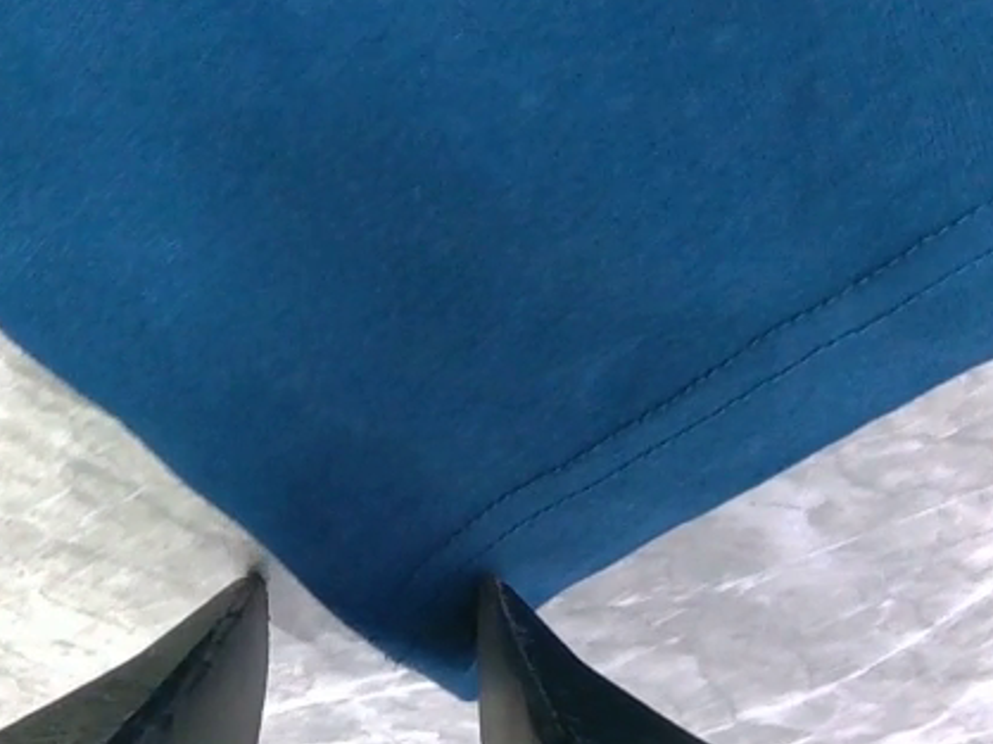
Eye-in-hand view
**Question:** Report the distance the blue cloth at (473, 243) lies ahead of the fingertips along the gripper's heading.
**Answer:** 0.012 m

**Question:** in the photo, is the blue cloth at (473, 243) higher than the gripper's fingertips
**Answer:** yes

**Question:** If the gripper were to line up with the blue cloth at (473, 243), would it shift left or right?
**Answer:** right

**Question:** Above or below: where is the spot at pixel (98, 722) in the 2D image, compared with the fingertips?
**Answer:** below

